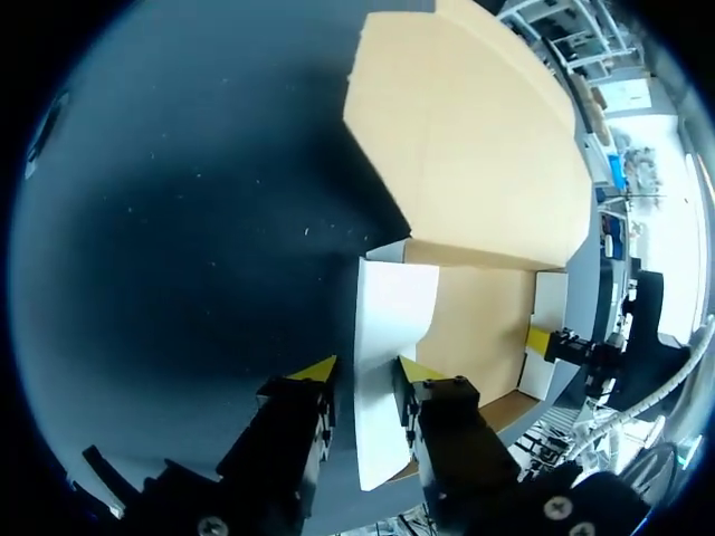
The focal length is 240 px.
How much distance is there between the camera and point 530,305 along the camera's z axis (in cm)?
20.4

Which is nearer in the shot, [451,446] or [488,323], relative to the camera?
[451,446]

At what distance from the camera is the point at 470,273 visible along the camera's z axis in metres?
0.163

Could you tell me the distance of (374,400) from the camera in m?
0.112

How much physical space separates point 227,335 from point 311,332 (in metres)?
0.045

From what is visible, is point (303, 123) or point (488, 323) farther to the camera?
point (488, 323)

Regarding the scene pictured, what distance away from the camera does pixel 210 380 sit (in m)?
0.099

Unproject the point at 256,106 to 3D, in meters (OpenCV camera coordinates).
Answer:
(-0.063, -0.096, 0.096)

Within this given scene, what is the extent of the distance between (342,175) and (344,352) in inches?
3.88

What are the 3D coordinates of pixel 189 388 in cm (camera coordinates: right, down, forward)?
(-10.1, 6.4, 9.4)

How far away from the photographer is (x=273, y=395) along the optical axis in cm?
7.2

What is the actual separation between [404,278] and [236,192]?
0.094 metres

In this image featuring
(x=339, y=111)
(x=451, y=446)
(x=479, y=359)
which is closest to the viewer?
(x=451, y=446)

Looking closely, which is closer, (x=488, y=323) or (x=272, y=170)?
(x=272, y=170)

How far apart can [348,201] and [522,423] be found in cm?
39.0

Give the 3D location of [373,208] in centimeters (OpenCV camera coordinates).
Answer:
(0.3, -3.8, 12.8)

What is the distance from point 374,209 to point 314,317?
0.223ft

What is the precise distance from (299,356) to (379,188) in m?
0.104

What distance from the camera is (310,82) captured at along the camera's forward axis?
4.14 inches

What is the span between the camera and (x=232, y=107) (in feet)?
0.297

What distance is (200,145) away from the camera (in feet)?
0.287

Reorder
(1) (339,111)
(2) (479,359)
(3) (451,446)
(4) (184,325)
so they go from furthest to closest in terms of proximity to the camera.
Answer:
(2) (479,359)
(1) (339,111)
(4) (184,325)
(3) (451,446)

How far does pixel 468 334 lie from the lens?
0.168m
